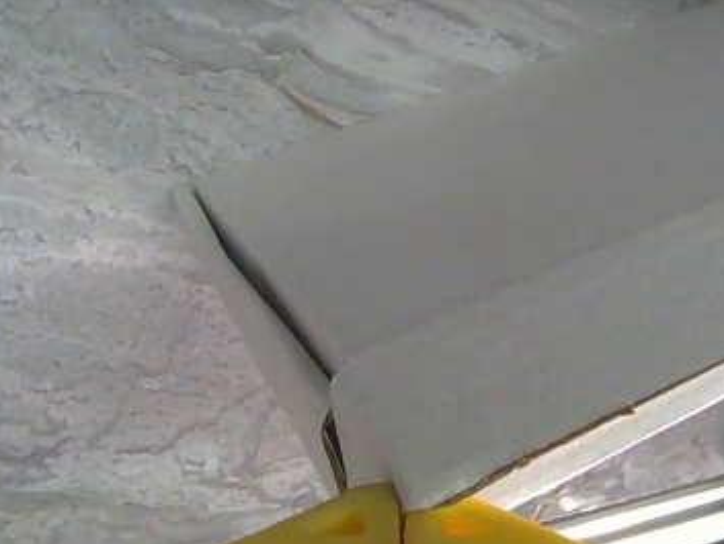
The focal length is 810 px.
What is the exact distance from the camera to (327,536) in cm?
7.9

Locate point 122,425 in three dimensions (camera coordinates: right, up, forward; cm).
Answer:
(-7.2, -4.6, 24.6)

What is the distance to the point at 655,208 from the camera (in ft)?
0.43

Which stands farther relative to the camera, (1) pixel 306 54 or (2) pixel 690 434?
(2) pixel 690 434

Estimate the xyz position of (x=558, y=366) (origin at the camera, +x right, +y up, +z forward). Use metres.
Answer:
(0.024, -0.011, 0.098)

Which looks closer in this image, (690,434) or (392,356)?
(392,356)

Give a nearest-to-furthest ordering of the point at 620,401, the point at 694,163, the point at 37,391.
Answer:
the point at 620,401
the point at 694,163
the point at 37,391

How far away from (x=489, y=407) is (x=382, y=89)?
0.15 m

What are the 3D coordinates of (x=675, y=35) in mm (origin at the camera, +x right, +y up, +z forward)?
(92, 69, 230)

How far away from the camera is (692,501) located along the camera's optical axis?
391 millimetres

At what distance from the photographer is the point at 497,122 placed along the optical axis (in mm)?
190

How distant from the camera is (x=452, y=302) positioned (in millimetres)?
115

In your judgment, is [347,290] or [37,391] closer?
[347,290]

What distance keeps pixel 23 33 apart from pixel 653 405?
0.16 m

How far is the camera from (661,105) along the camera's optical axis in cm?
17.3

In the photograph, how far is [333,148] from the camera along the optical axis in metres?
0.20

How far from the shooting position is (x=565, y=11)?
0.24 metres

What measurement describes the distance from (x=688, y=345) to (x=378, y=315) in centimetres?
4.2

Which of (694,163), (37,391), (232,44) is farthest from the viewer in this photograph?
(37,391)

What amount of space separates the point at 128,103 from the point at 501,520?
159 millimetres

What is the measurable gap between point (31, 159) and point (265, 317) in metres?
0.10

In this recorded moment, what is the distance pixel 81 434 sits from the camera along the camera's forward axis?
24.1cm

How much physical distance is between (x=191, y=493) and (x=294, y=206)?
0.14m
